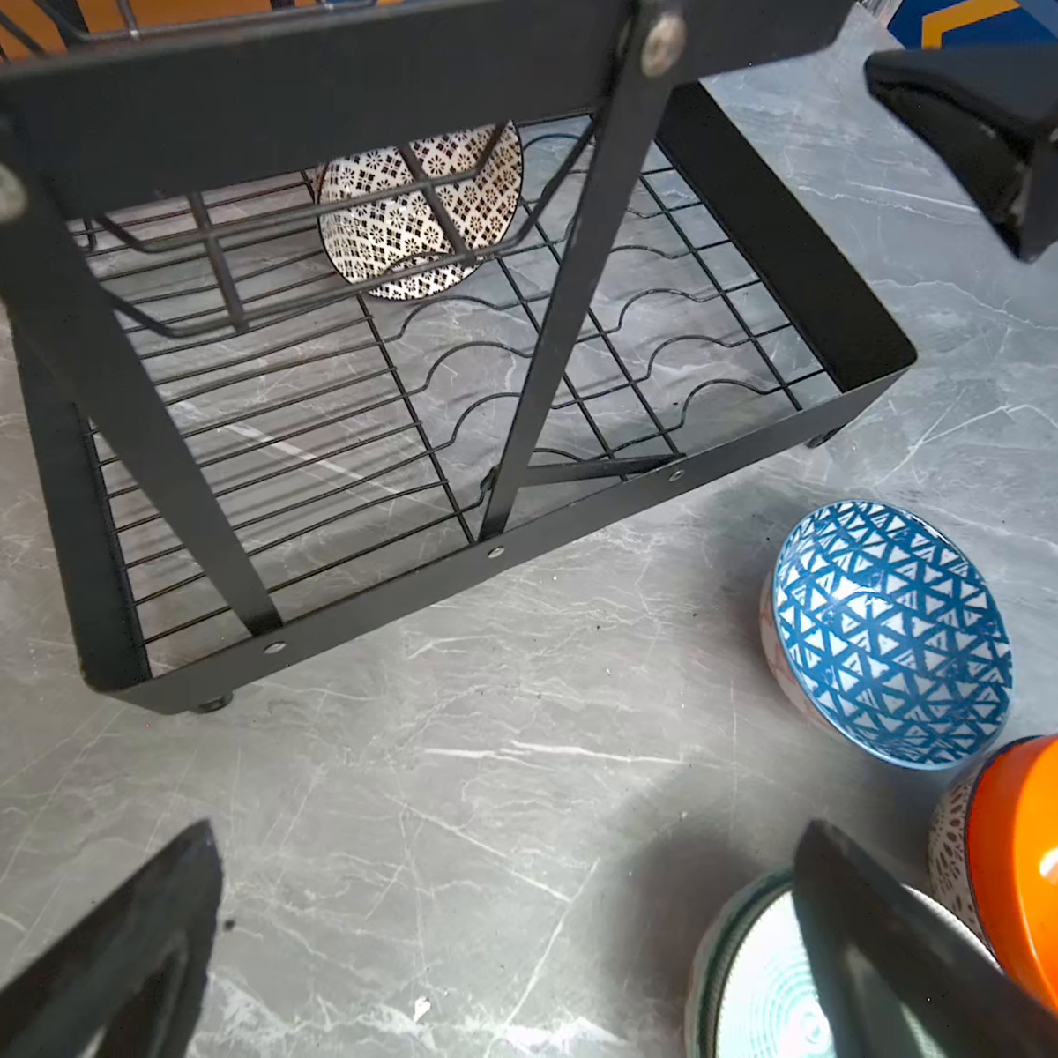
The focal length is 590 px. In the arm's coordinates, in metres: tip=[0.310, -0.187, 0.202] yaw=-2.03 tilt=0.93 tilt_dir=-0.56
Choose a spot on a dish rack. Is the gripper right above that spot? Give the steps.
Dish rack: at (306, 450)
Spot straight below the gripper: (446, 841)
Error right in the picture ≈ -0.084 m
Error up in the picture ≈ 0.178 m
Picture right, in the arm's axes = (cos(yaw), sin(yaw)) = (cos(-2.03), sin(-2.03)) = (-0.443, -0.896)
Picture up, in the arm's axes = (-sin(yaw), cos(yaw)) = (0.896, -0.443)
Move = error right × picture right + error up × picture up = -0.084 × (-0.443, -0.896) + 0.178 × (0.896, -0.443) = (0.197, -0.004) m
Target = tip + move = (0.310, -0.187) + (0.197, -0.004) = (0.507, -0.191) m
Distance to move = √(0.197² + (-0.004)²) = 0.197 m
Lined up (within 0.02 m)? 0.197 ≥ 0.02, so no
